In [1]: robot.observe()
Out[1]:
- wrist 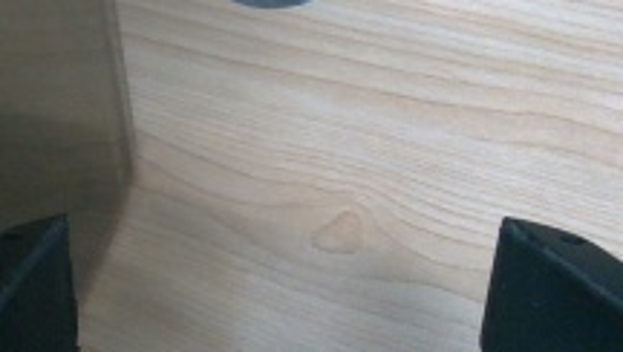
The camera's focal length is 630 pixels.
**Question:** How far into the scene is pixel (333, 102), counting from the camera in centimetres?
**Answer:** 20.1 centimetres

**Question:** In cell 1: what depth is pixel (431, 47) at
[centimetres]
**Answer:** 21.8 centimetres

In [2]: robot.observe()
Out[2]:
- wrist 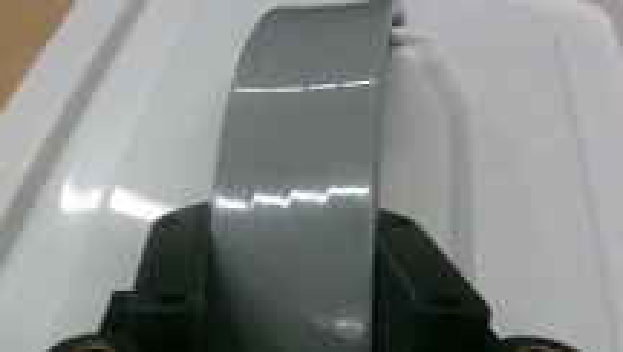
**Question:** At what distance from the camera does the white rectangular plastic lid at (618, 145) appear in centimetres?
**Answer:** 19.1 centimetres

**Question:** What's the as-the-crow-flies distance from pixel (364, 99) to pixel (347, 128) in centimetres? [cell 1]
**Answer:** 1.3 centimetres

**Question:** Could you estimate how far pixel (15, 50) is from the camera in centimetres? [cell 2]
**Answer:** 46.8 centimetres

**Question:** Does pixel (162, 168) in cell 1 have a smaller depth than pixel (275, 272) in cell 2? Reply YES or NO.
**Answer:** NO

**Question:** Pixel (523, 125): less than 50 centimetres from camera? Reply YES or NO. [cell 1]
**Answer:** YES

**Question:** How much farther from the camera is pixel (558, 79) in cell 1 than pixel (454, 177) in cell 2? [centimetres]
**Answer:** 2.7 centimetres

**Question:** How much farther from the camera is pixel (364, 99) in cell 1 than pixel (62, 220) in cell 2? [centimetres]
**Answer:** 4.0 centimetres

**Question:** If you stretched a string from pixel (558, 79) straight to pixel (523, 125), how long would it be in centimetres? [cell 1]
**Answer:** 2.4 centimetres

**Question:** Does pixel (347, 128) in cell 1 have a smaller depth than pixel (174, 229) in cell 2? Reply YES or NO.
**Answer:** NO

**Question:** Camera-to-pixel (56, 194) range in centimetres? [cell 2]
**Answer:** 16.7 centimetres

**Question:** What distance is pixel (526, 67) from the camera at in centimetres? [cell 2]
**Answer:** 21.5 centimetres

